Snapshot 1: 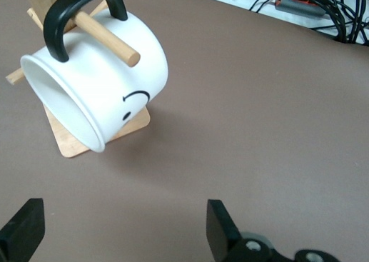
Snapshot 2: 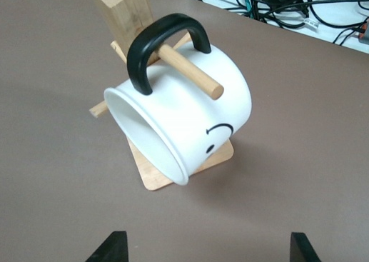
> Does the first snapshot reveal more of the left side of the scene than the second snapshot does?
no
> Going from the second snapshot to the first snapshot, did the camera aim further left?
no
